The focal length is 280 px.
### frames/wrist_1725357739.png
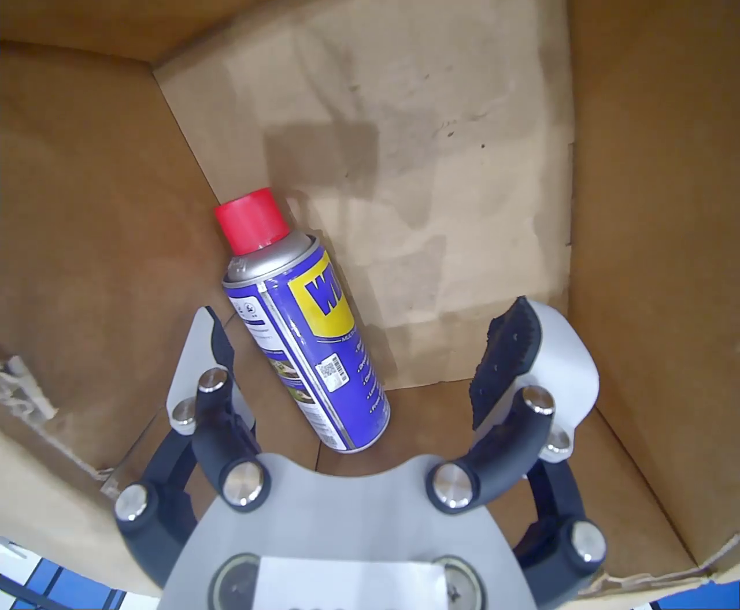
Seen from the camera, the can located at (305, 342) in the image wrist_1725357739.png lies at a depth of 16.0 cm.
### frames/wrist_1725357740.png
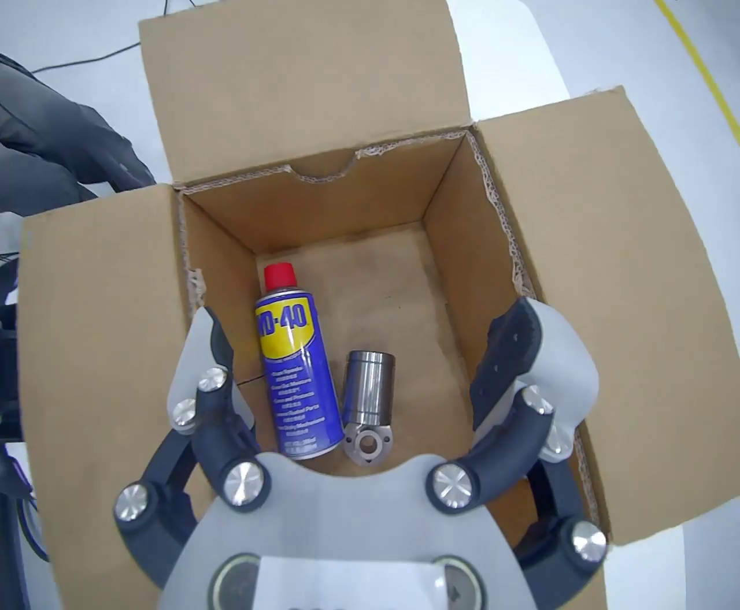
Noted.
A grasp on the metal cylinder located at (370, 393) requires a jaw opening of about 5.0 cm.
